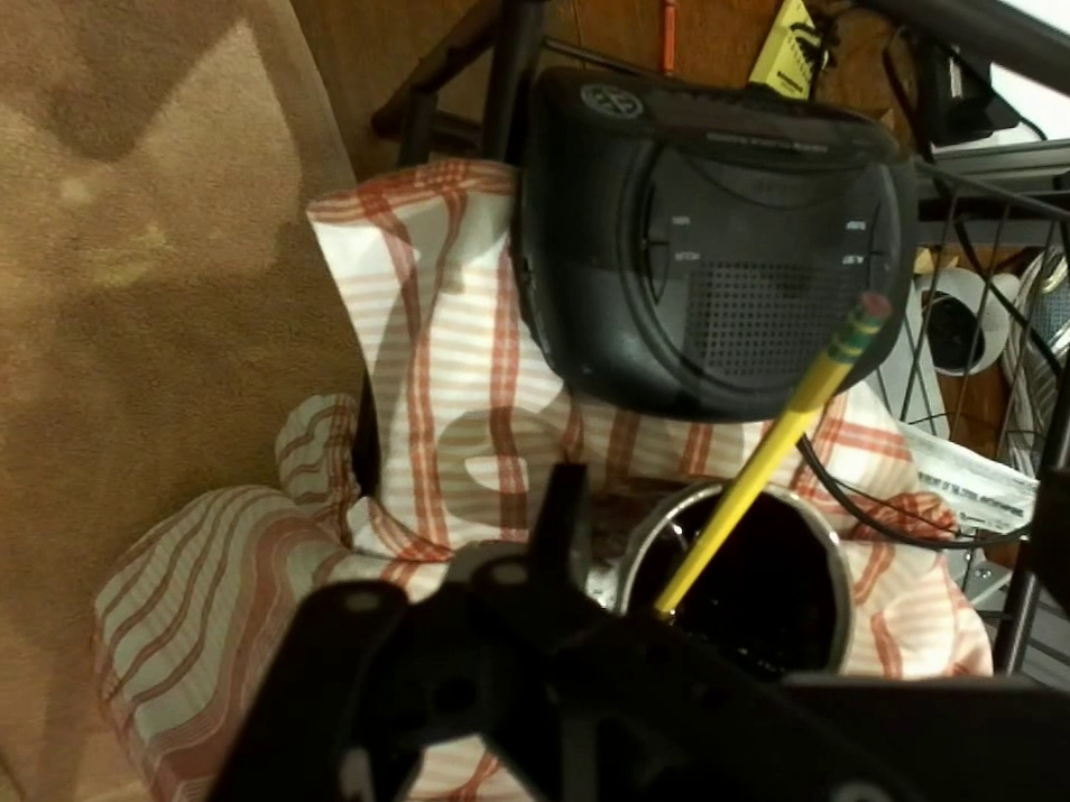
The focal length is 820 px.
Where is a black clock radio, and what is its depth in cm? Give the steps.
Location: (718, 214)
Endpoints: (695, 419), (731, 91)
Size in the image = sqrt((731 - 695)^2 + (419 - 91)^2) = 330 px
True size ≈ 10.4 cm
Depth = focal length * true size / size in the image = 820 * 10.4 / 330 = 25.8 cm
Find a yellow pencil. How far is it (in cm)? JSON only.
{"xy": [828, 371], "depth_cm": 17.6}
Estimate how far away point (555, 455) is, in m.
0.285
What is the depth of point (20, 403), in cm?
47.3
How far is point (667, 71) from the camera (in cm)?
61.1
